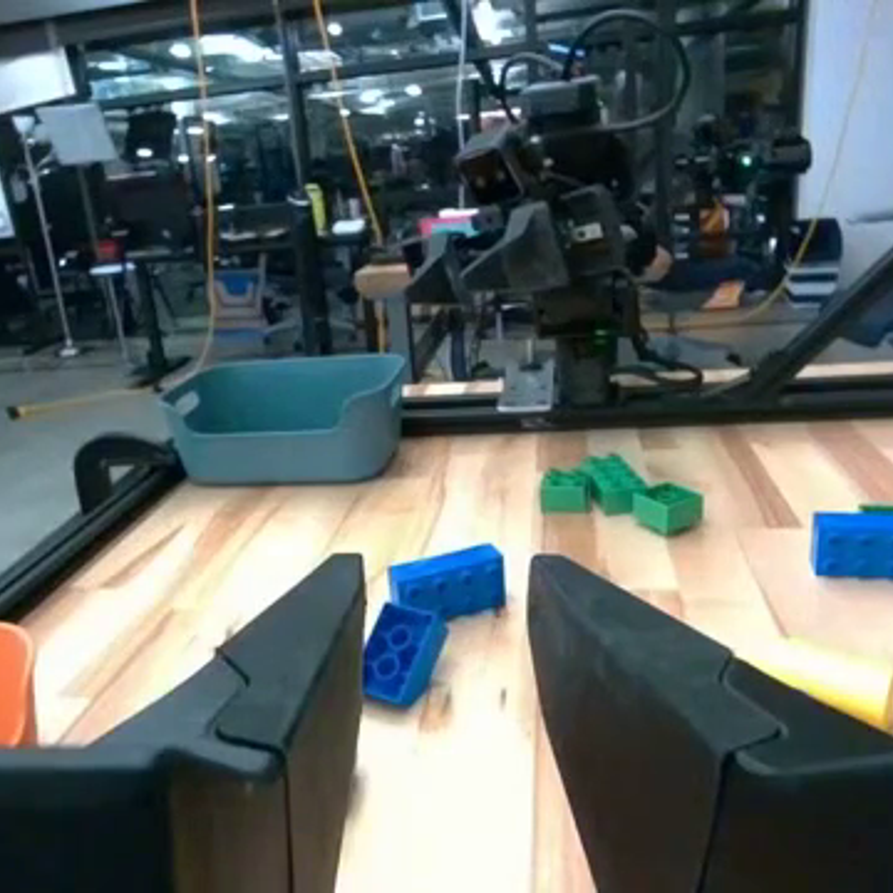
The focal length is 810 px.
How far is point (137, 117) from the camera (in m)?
4.782
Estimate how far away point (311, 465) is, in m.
0.679
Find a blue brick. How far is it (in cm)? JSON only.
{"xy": [871, 546], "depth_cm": 44.5}
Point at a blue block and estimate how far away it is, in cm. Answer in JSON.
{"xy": [408, 631], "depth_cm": 40.2}
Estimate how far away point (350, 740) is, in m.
0.090
